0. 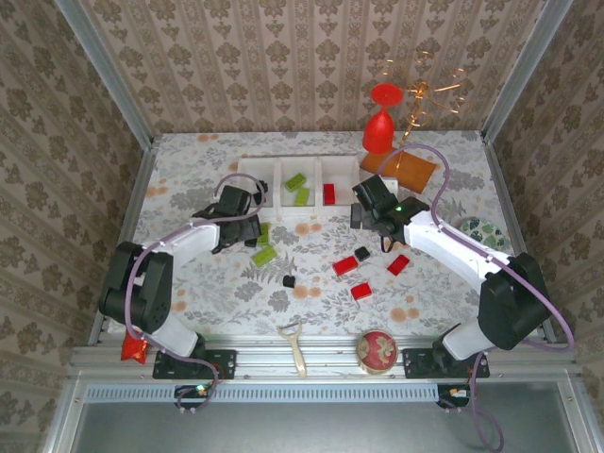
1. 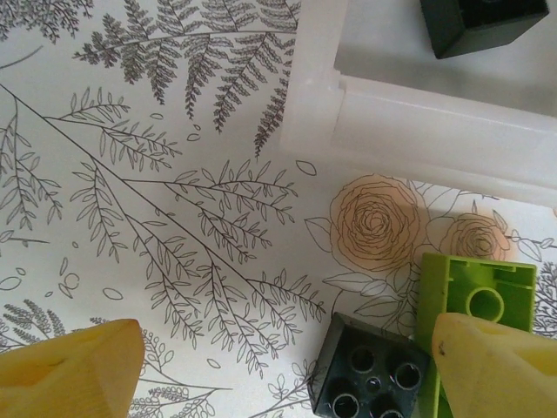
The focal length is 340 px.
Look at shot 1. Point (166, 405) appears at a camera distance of 5.1 inches.
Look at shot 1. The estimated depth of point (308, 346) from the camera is 5.2 inches.
